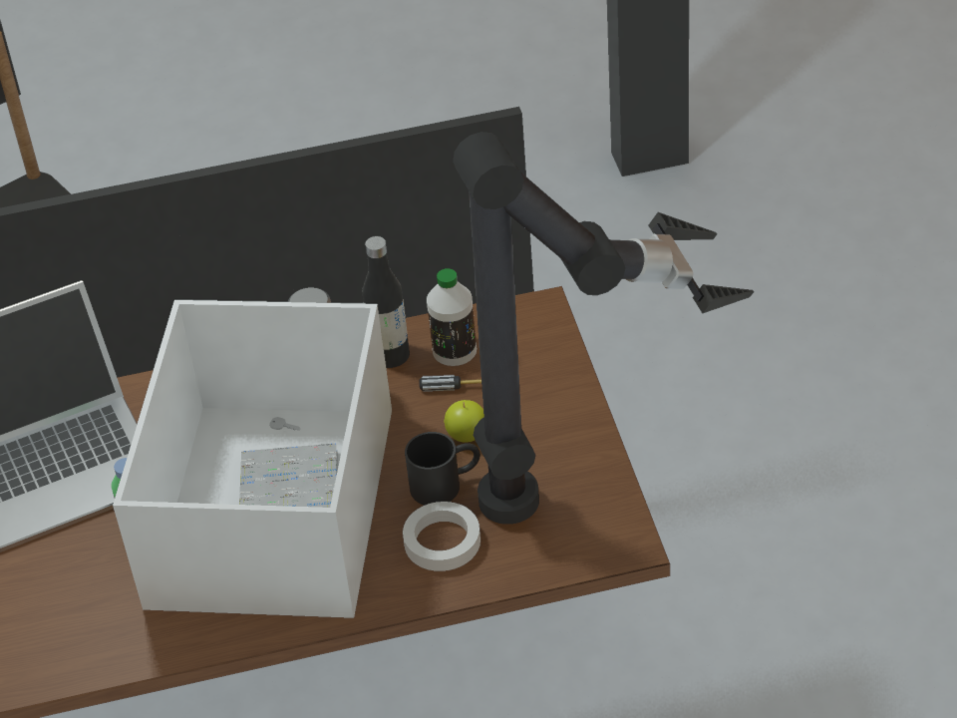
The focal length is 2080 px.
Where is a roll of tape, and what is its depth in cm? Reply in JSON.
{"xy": [442, 556], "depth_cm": 291.3}
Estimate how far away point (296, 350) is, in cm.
307.8
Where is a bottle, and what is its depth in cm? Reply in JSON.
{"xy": [451, 320], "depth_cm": 315.2}
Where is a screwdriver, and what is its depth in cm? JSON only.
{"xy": [444, 383], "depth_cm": 316.7}
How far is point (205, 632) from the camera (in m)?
2.876
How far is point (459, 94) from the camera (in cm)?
521.8
